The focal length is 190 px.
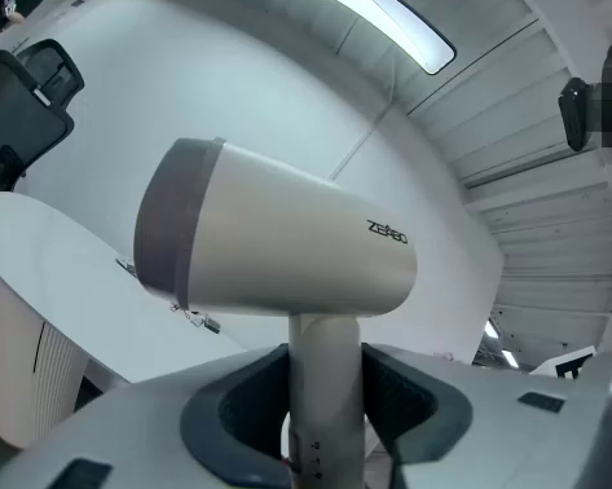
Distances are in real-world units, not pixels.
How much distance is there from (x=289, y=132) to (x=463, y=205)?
1477 mm

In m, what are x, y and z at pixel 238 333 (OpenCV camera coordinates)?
(-0.292, 0.378, 0.774)

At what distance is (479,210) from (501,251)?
795 mm

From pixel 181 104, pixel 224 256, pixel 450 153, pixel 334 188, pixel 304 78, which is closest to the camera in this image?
pixel 224 256

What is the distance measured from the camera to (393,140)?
115.0cm

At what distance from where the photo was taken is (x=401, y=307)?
1.037 m

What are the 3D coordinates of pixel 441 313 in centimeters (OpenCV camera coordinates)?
(94.9, 48.6, 113.9)

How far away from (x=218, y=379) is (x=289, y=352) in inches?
1.67

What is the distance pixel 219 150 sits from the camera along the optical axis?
71 millimetres

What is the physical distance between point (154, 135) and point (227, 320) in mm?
932

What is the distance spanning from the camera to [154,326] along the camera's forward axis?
21.36 inches

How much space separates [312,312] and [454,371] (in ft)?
0.231

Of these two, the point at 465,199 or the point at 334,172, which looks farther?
the point at 465,199

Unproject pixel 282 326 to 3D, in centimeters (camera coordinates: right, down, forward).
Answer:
(-10.8, 37.0, 83.5)

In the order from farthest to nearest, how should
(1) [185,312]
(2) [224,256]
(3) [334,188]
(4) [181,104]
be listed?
(4) [181,104] → (1) [185,312] → (3) [334,188] → (2) [224,256]

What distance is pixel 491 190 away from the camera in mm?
1143

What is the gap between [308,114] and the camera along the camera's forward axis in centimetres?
98.2

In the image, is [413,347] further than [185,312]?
Yes

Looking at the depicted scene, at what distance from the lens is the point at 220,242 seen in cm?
6.5

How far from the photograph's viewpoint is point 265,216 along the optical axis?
0.072 metres

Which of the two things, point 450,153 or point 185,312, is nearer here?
point 185,312

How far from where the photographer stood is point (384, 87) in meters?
1.154

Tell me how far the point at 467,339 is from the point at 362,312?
1.895 metres
